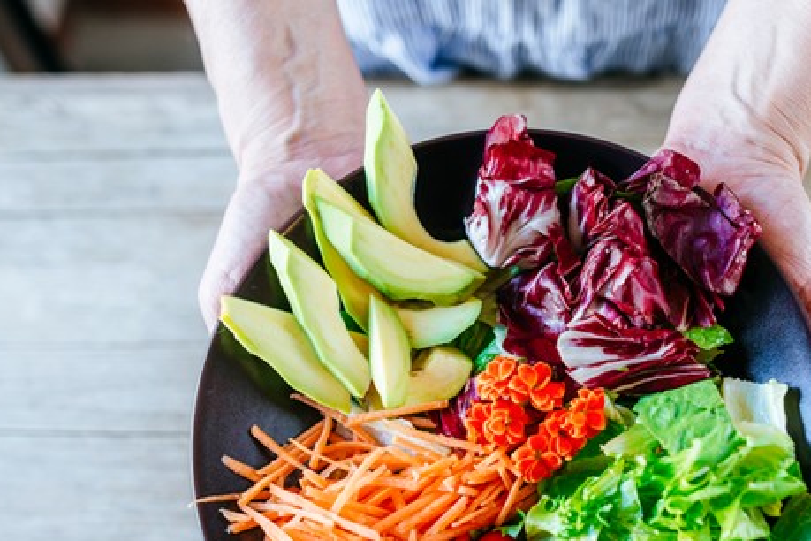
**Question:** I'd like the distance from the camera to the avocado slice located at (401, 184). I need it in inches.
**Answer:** Its depth is about 20.5 in.

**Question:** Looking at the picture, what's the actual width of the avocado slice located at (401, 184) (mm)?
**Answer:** 22 mm or so.

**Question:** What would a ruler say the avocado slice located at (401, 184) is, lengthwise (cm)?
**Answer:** My estimate is 8.5 cm.

